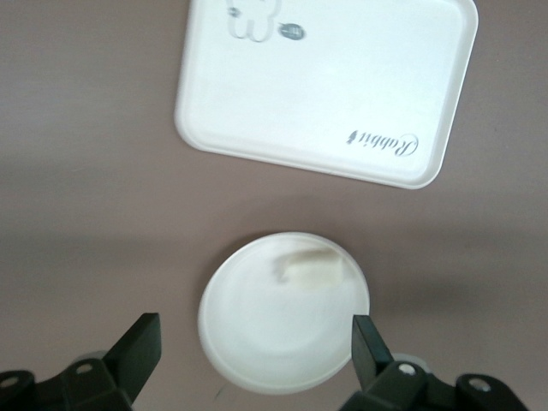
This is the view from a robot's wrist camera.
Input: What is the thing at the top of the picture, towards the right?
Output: a white rectangular tray
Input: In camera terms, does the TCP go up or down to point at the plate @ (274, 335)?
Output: down
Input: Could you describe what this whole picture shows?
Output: A black two-fingered gripper reaches in from the bottom over a plain grayish-brown surface. Near its fingers is a round white dish with a small pale block-like item on it. A white rectangular tray with rounded corners and printed decoration sits at the top, partly out of view.
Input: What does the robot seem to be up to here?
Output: Possibly reaching for the dish or the item on it
